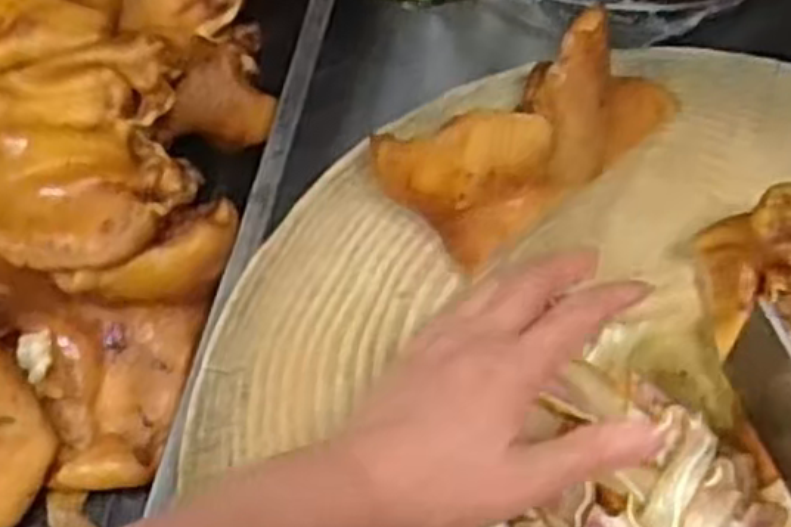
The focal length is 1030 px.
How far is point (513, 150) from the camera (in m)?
0.468
